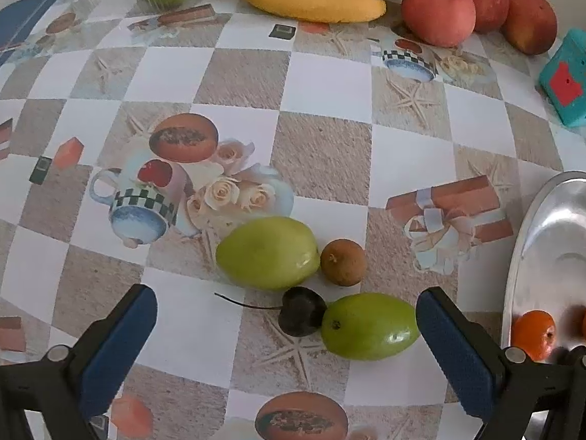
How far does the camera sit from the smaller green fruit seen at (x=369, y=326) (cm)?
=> Approximately 13.7 centimeters.
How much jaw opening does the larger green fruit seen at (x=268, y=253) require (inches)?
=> Approximately 1.5 inches.
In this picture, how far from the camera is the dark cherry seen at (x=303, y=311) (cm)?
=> Approximately 15.4 centimeters.
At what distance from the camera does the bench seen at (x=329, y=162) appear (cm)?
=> Approximately 20.4 centimeters.
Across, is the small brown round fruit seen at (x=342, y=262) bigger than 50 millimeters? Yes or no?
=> No.
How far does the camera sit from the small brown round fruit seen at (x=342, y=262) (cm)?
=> Approximately 15.9 centimeters.
